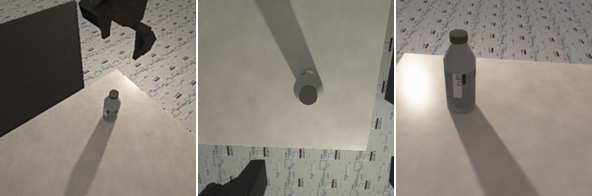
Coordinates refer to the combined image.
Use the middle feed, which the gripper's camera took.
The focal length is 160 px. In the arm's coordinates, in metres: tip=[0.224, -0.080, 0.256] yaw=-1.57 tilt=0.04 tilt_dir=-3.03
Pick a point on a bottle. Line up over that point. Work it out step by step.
Bottle: pixel (308, 90)
Spot straight below the gripper: (316, 98)
Error right in the picture ≈ -0.014 m
Error up in the picture ≈ 0.020 m
Picture right, in the arm's axes = (cos(yaw), sin(yaw)) = (cos(-1.57), sin(-1.57)) = (0.001, -1.000)
Picture up, in the arm's axes = (-sin(yaw), cos(yaw)) = (1.000, 0.001)
Move = error right × picture right + error up × picture up = -0.014 × (0.001, -1.000) + 0.020 × (1.000, 0.001) = (0.020, 0.014) m
Goal = tip + move = (0.224, -0.080) + (0.020, 0.014) = (0.244, -0.066) m
Length of the move = √(0.020² + 0.014²) = 0.024 m
Lined up to begin with (within 0.02 m)? 0.024 ≥ 0.02, so no
